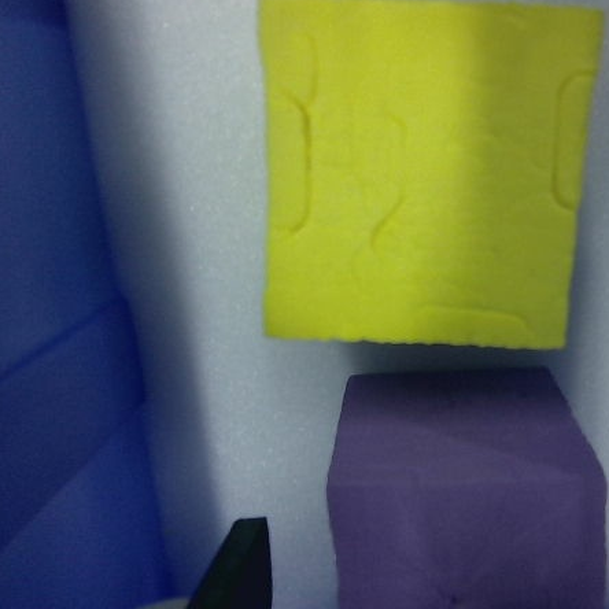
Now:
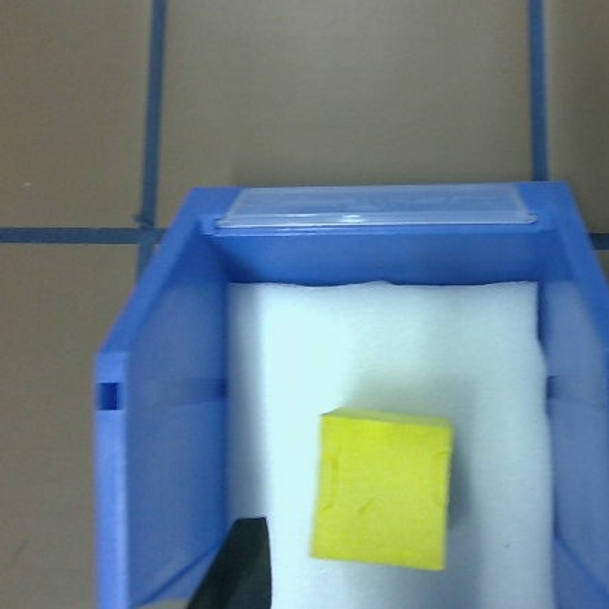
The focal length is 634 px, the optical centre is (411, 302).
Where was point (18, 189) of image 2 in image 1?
out of view
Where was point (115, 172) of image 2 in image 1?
out of view
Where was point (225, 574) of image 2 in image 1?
on the gripper
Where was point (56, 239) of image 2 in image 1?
out of view
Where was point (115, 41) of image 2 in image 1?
out of view
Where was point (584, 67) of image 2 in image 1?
out of view
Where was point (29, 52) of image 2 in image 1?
out of view
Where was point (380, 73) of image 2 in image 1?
out of view
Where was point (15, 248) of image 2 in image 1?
out of view
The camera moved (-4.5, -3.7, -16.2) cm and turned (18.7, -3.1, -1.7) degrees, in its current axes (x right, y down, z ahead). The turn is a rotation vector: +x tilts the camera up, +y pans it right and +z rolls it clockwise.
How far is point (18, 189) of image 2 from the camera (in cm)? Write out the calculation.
Same point in image 1: out of view, so can't triangulate
Estimated depth ≈ 35.5 cm
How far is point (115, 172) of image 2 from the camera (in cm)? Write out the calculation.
Same point in image 1: out of view, so can't triangulate
Estimated depth ≈ 35.0 cm
